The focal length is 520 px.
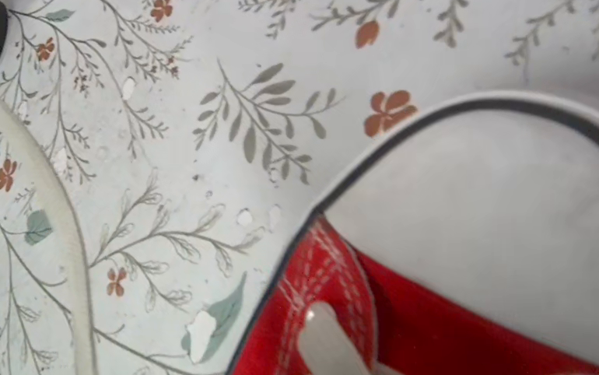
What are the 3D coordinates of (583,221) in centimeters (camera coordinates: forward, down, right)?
(12.7, 0.5, 5.3)

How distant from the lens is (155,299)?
0.206 metres

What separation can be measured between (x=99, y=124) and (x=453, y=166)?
0.173 metres

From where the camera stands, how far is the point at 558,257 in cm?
12.7

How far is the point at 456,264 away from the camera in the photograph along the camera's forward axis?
0.438 ft

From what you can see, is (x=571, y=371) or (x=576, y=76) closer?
(x=571, y=371)

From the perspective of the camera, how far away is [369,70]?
0.199m

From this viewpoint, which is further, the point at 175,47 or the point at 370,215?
the point at 175,47

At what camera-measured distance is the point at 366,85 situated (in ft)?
0.648

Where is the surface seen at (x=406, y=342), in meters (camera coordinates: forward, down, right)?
(0.133, 0.031, 0.021)

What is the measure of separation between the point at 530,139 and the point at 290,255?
0.206ft

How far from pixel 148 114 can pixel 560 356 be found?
0.567 feet

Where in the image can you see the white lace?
[80,298]

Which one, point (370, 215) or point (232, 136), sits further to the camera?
point (232, 136)

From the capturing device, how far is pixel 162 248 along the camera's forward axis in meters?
0.211

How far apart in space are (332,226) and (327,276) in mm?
12

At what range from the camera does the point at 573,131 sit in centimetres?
13.1

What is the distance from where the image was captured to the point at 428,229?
13.8 cm
